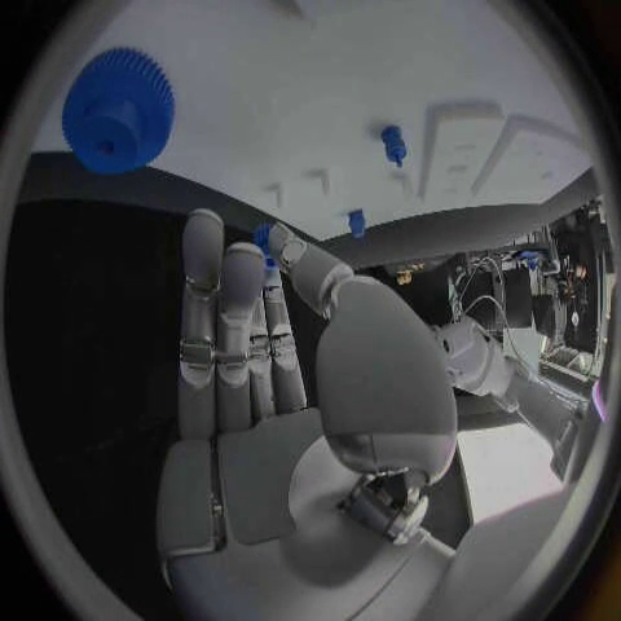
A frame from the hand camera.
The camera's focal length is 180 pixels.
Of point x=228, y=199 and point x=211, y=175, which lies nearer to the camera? point x=211, y=175
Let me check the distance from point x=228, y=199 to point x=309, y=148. about 9.6 centimetres
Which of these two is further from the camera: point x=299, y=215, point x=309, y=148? point x=299, y=215
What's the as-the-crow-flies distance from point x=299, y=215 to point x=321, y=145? about 10.2 centimetres
